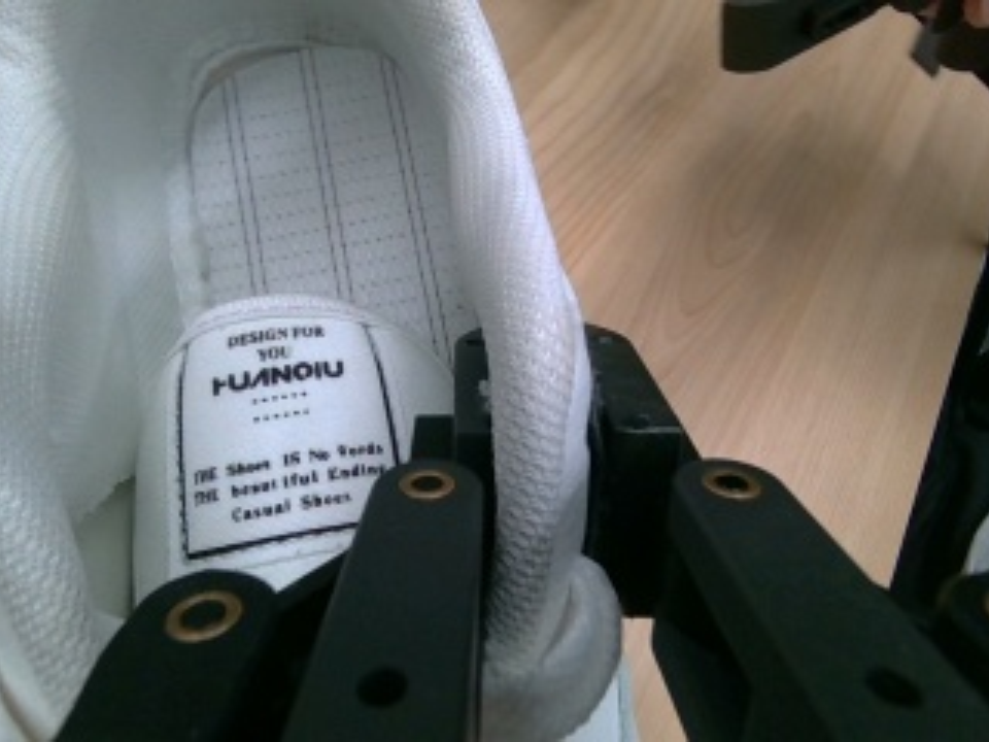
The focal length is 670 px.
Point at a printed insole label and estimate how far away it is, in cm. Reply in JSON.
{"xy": [285, 409], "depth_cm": 12.4}
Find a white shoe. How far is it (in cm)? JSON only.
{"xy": [254, 190], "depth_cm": 16.4}
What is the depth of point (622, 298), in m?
0.25
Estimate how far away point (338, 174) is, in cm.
16.5
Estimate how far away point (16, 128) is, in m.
0.10
